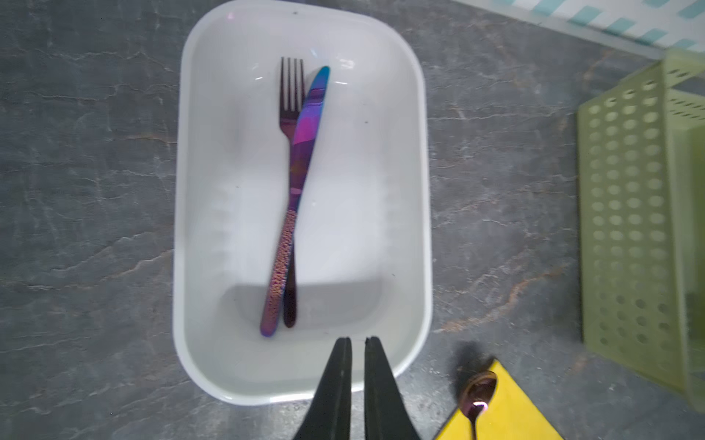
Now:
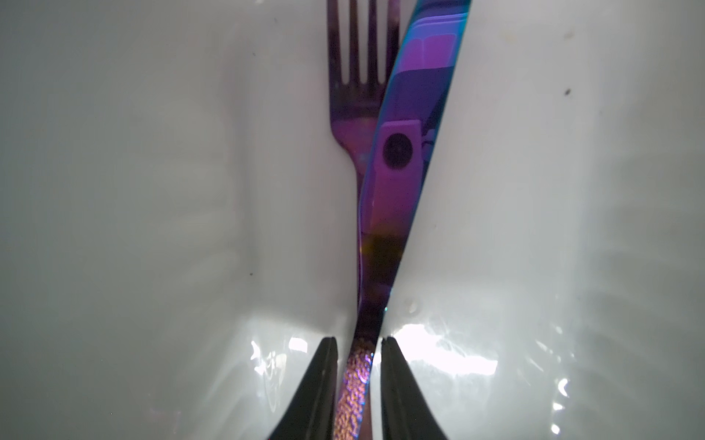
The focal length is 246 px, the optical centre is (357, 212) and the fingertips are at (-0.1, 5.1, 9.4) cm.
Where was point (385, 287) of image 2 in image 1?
[300, 190]
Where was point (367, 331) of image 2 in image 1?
[292, 207]
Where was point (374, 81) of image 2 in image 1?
[296, 110]
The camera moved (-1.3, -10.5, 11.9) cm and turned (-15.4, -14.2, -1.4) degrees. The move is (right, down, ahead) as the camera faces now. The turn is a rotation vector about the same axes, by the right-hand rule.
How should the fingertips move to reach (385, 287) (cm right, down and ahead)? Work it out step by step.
In image 1: (300, 190)
Lens distortion: small
Without the rotation = (300, 190) rotated by (15.4, 14.2, 1.4) degrees = (362, 120)
Shift in y = 120 − 287 = -167 px
Pixels from centre = 120 − 212 = -92 px
Depth = (focal length × move down − pixels from centre × move ahead) ÷ shift = (246 × (-10.5) − (-92) × 11.9) ÷ (-167) = (-2583 − (-1094.8)) ÷ (-167) = -1488.2 ÷ (-167) = 8.9 cm
Right of the camera ≈ 1.0 cm
Down from the camera ≈ 2.5 cm
From the fingertips = (right, down, depth) − fingertips = (1.0, 2.5, 8.9) − (-0.1, 5.1, 9.4) = (1.1, -2.6, -0.5) cm
Between the fingers? no
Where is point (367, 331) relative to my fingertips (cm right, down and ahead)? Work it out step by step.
In image 1: (292, 207)
Lens distortion: small
Without the rotation = (292, 207) rotated by (15.4, 14.2, 1.4) degrees = (354, 139)
Shift in y = 139 − 331 = -192 px
Pixels from centre = 139 − 212 = -73 px
Depth = (focal length × move down − pixels from centre × move ahead) ÷ shift = (246 × (-10.5) − (-73) × 11.9) ÷ (-192) = (-2583 − (-868.7)) ÷ (-192) = -1714.3 ÷ (-192) = 8.9 cm
Right of the camera ≈ 0.4 cm
Down from the camera ≈ 4.0 cm
From the fingertips = (right, down, depth) − fingertips = (0.4, 4.0, 8.9) − (-0.1, 5.1, 9.4) = (0.5, -1.1, -0.5) cm
Between the fingers? maybe
